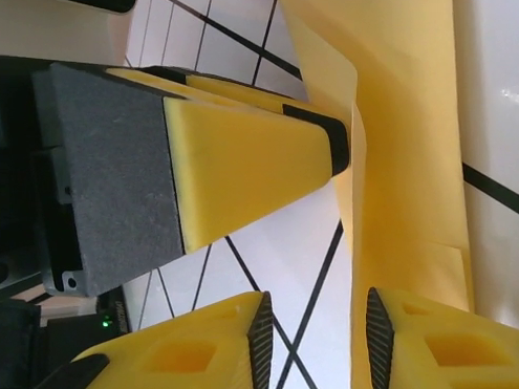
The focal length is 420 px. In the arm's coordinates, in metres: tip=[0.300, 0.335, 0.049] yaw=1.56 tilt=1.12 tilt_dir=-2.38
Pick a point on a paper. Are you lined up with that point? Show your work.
Paper: at (411, 111)
Spot straight below the gripper: (426, 300)
Gap right in the image ≈ 0.003 m
Gap up in the image ≈ 0.053 m
Image right, in the arm's axes = (cos(yaw), sin(yaw)) = (cos(1.56), sin(1.56)) = (0.011, 1.000)
Image up, in the arm's axes = (-sin(yaw), cos(yaw)) = (-1.000, 0.011)
Move = gap right * image right + gap up * image up = 0.003 * (0.011, 1.000) + 0.053 * (-1.000, 0.011) = (-0.053, 0.004) m
Target = tip + move = (0.300, 0.335) + (-0.053, 0.004) = (0.247, 0.339) m
Distance to move = sqrt((-0.053)^2 + 0.004^2) = 0.053 m
Lined up (within 0.02 m)? 0.053 >= 0.02, so no
